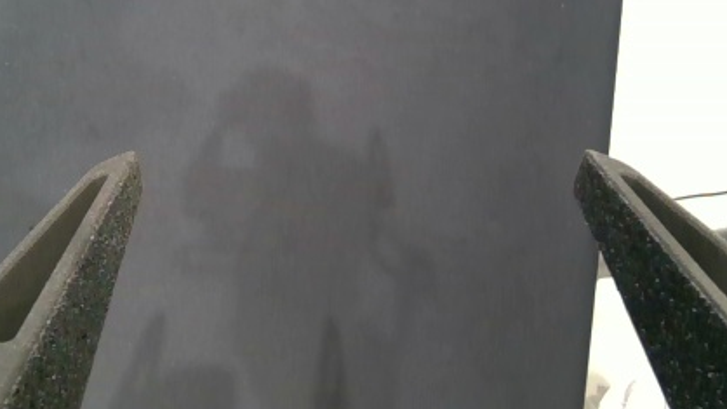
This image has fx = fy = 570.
From the lens, pixel (211, 70) is about thirty-six centimetres away.
The distance from the camera to pixel (312, 256) comes out to thirty-five centimetres.
Pixel (444, 267) appears at a camera distance of thirty-eight centimetres.
Relative to the camera, pixel (138, 281) sits at a depth of thirty-two centimetres.
From the camera's viewpoint, the closer of pixel (420, 75) and pixel (244, 298) is pixel (244, 298).
Measured in 3D, the distance from pixel (444, 267) to pixel (571, 37) is twenty-one centimetres.
The estimated depth of pixel (571, 37) from the camera is forty-five centimetres.
